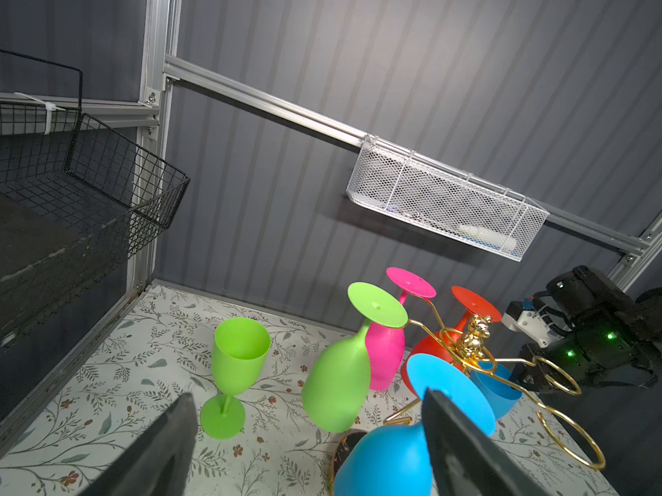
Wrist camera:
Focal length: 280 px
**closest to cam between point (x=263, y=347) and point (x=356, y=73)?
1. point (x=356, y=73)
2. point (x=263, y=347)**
2

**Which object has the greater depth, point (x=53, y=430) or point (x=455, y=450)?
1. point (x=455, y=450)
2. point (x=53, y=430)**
2

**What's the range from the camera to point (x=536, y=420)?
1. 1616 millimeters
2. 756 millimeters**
2

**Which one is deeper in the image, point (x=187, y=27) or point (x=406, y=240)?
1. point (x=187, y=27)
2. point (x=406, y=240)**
2

